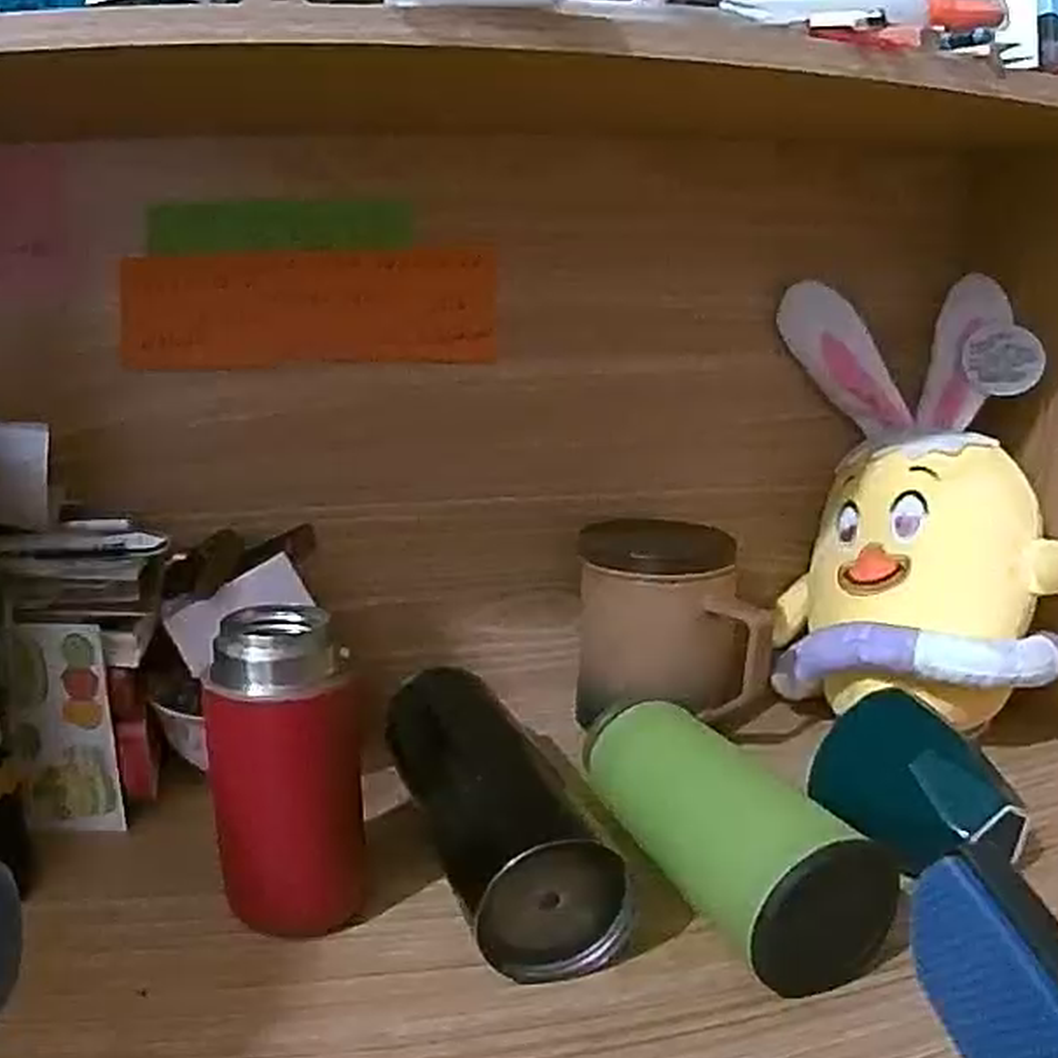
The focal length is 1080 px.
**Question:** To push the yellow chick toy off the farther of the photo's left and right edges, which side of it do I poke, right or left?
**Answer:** Right

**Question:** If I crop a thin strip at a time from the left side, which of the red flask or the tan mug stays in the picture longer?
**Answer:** The tan mug

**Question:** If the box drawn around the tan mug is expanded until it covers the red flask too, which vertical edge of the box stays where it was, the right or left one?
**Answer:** Right

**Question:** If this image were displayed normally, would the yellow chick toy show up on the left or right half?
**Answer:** Right

